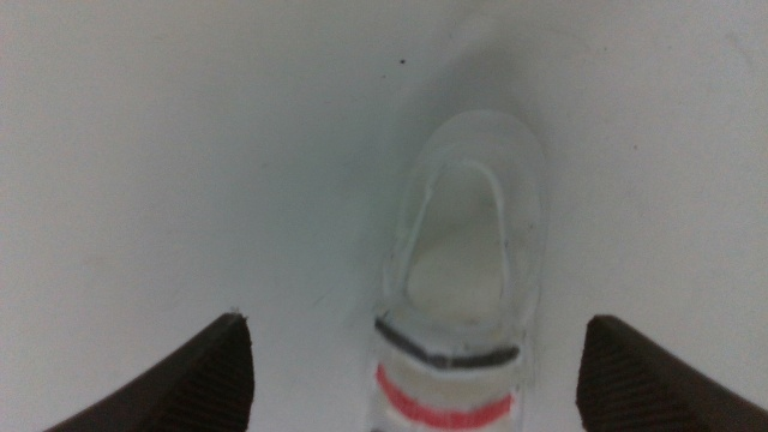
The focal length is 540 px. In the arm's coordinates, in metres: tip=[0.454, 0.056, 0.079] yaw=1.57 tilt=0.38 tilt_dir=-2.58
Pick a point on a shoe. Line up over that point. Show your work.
Shoe: pixel (462, 276)
Going straight down, the gripper lands at: (440, 308)
Error right in the image ~ 0.007 m
Error up in the image ~ 0.011 m
Image right, in the arm's axes = (cos(yaw), sin(yaw)) = (cos(1.57), sin(1.57)) = (0.001, 1.000)
Image up, in the arm's axes = (-sin(yaw), cos(yaw)) = (-1.000, 0.001)
Move = error right * image right + error up * image up = 0.007 * (0.001, 1.000) + 0.011 * (-1.000, 0.001) = (-0.011, 0.007) m
Goal = tip + move = (0.454, 0.056) + (-0.011, 0.007) = (0.443, 0.063) m
Distance to move = sqrt((-0.011)**2 + 0.007**2) = 0.013 m
Lined up before moving (within 0.02 m)? 0.013 < 0.02, so yes
